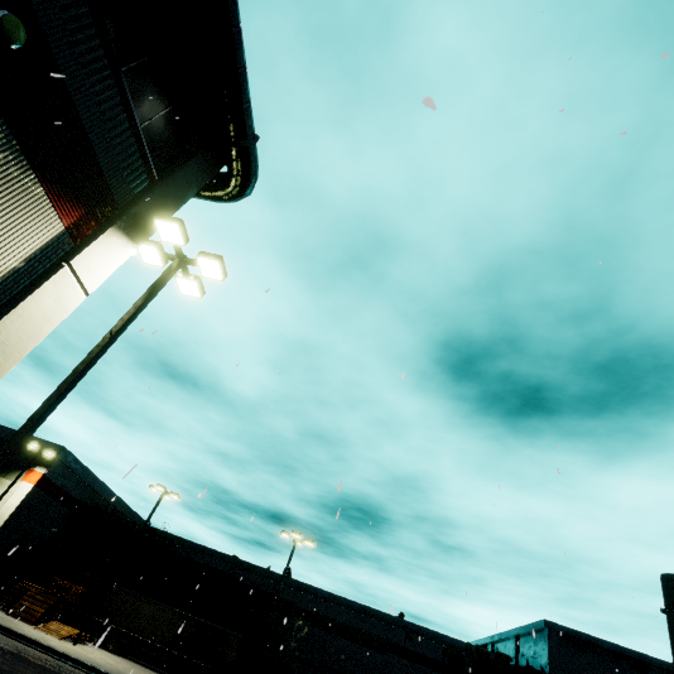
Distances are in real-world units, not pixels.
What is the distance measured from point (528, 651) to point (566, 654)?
22.2ft

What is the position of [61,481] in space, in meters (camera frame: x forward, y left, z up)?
(34.78, 24.09, -12.63)

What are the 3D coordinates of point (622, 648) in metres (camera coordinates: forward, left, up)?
(43.14, -30.88, -33.74)

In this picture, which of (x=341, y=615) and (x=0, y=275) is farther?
(x=341, y=615)

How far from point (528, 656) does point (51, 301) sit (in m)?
63.4

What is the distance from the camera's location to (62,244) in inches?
323

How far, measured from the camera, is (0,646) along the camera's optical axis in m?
17.5

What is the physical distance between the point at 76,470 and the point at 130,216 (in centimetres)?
3547

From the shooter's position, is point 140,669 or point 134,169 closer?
point 134,169

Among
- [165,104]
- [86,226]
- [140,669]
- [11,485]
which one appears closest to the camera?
[86,226]

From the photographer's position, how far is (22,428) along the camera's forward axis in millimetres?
7263

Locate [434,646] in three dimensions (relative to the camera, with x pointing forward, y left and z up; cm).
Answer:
(4320, -1055, -3373)

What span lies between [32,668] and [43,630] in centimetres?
1058

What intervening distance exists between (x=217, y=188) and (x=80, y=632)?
28142mm

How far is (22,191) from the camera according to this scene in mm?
7193

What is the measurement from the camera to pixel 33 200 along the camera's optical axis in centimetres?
743

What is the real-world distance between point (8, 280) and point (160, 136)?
17.4ft

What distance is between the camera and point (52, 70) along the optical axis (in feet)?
23.7

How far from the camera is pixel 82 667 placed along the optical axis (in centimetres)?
1976

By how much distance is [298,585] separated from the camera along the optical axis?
4657cm

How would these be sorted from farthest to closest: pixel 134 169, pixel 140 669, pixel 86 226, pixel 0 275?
pixel 140 669 → pixel 134 169 → pixel 86 226 → pixel 0 275

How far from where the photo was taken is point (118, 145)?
29.5ft

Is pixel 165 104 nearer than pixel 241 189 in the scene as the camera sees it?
Yes
